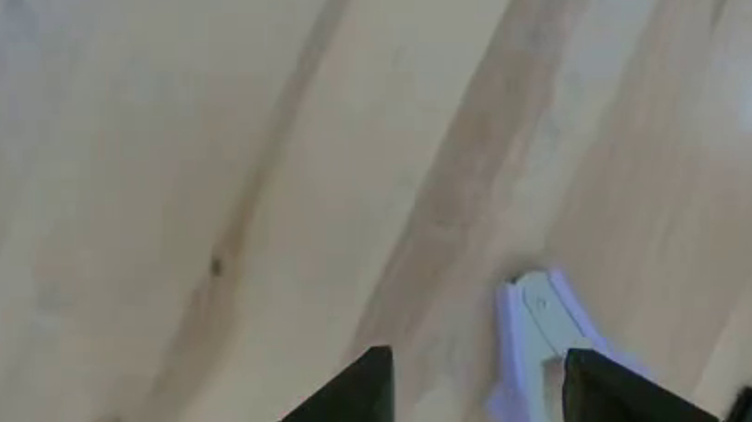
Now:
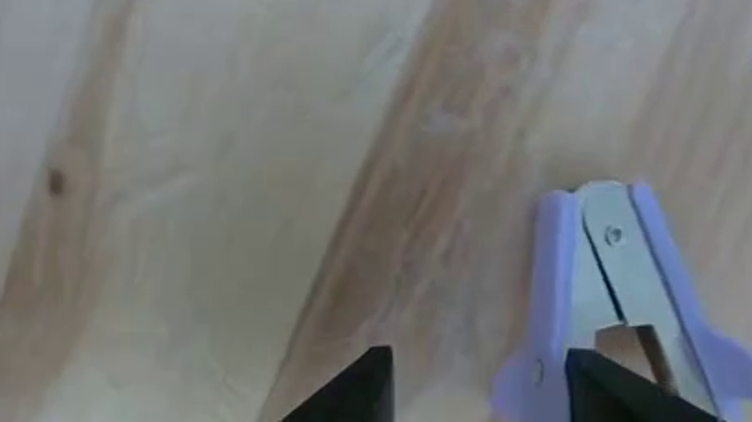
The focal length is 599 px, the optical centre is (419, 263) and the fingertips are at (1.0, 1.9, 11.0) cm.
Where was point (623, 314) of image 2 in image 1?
[555, 349]
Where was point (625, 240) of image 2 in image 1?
[549, 305]
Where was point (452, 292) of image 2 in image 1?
[440, 336]
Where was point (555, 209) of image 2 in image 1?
[504, 286]
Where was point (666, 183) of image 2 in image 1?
[571, 269]
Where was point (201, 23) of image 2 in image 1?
[306, 179]
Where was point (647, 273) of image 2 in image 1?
[566, 323]
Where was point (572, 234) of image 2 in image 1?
[514, 301]
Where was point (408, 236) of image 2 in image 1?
[415, 301]
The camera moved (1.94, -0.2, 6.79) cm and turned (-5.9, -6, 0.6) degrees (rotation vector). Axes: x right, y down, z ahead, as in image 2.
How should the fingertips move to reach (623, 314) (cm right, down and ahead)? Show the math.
In image 1: (555, 349)
Lens distortion: small
Without the rotation = (555, 349) rotated by (5.9, 6, -0.6) degrees = (622, 287)
Disparity in y = 287 - 314 = -27 px
Pixels from centre = 287 - 263 = 24 px
Depth = (focal length · move down - pixels from centre · move ahead) / disparity = (599 · (-0.2) - 24 · 6.79) / (-27) = (-119.8 - 162.96) / (-27) = -282.76 / (-27) = 10.5 cm
Right of the camera = (x - centre x) · depth / focal length = (623 - 419) · 10.5 / 599 = 3.6 cm
Down from the camera = (y - centre y) · depth / focal length = (314 - 263) · 10.5 / 599 = 0.9 cm
From the fingertips = (right, down, depth) - fingertips = (3.6, 0.9, 10.5) - (1.0, 1.9, 11.0) = (2.6, -1.0, -0.5) cm
Is that point where the fingertips would close? maybe
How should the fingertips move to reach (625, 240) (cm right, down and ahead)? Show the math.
In image 1: (549, 305)
Lens distortion: small
Without the rotation = (549, 305) rotated by (5.9, 6, -0.6) degrees = (616, 242)
Disparity in x = 616 - 625 = -9 px, too small to triangulate
Estimated depth ≈ 11.0 cm
Right of the camera = (x - centre x) · depth / focal length = (625 - 419) · 11.0 / 599 = 3.8 cm
Down from the camera = (y - centre y) · depth / focal length = (240 - 263) · 11.0 / 599 = -0.4 cm
From the fingertips = (right, down, depth) - fingertips = (3.8, -0.4, 11.0) - (1.0, 1.9, 11.0) = (2.8, -2.3, 0.0) cm
Is that point where the fingertips would close? no
